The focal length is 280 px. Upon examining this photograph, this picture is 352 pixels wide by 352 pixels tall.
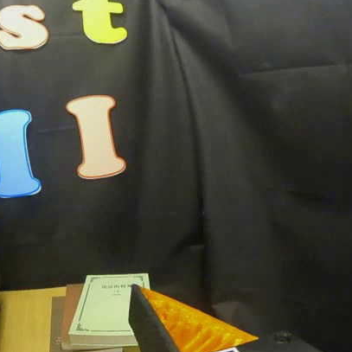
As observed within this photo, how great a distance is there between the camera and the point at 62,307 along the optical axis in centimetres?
62.1

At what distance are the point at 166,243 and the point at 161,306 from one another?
81.3cm

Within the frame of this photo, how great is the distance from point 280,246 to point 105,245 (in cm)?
55.2

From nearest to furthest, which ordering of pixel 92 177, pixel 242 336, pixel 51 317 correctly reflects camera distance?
pixel 242 336
pixel 51 317
pixel 92 177

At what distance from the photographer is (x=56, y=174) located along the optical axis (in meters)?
0.752

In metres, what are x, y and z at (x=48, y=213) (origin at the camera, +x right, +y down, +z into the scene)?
(-0.371, 0.128, 0.742)

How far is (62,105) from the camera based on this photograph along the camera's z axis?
2.528 ft

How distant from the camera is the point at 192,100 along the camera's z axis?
905 mm

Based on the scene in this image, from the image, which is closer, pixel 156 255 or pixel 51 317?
pixel 51 317

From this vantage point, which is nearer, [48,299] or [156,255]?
[48,299]

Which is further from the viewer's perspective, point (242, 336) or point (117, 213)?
point (117, 213)

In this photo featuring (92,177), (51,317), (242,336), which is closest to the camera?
(242,336)

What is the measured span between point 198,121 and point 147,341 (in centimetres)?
84.2

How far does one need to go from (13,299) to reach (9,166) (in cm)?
45.5

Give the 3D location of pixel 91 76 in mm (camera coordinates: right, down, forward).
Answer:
(-256, -375, 827)

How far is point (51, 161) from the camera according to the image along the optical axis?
29.31 inches

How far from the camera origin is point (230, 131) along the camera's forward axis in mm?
852

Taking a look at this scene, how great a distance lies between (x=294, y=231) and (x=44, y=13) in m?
1.173

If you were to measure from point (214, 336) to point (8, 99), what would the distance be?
33.33 inches

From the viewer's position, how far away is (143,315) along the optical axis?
12.3 centimetres

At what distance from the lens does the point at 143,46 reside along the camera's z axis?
92.8cm

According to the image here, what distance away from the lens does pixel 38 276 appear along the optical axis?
72.8cm

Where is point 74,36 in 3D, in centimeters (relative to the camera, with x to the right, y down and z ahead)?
(-31.2, -57.3, 82.2)
